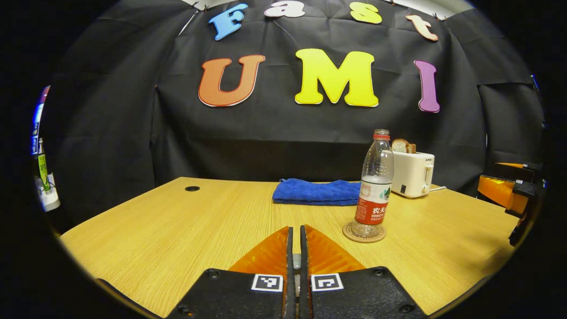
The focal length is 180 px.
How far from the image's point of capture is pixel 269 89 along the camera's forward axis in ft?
2.11

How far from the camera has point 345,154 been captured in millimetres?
636

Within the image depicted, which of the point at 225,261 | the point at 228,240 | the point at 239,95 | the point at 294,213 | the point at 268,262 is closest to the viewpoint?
the point at 268,262

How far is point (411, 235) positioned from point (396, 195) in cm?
26.4

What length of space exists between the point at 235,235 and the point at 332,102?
0.60m

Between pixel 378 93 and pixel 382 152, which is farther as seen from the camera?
pixel 378 93

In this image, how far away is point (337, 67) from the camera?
23.74 inches

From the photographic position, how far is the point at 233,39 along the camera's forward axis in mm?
658

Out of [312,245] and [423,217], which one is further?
[423,217]

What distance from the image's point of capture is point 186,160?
68.1cm

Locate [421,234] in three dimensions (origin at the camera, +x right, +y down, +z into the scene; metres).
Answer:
(0.273, 0.176, 0.234)

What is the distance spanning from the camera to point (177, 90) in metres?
0.64

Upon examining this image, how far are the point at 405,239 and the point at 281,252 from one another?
283mm

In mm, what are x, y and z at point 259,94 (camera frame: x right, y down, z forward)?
(-101, -295, 647)

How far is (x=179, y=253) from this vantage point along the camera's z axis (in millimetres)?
202

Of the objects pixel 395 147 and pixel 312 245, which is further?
pixel 395 147

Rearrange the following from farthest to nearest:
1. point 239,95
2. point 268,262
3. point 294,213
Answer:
point 239,95, point 294,213, point 268,262

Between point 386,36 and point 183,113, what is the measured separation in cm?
107.8

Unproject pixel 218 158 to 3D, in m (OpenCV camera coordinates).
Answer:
(-0.265, -0.004, 0.673)

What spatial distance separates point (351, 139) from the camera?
0.62 metres

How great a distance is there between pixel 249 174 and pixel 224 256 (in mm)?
470

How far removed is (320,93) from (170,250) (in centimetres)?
70.9

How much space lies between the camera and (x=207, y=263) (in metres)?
0.20
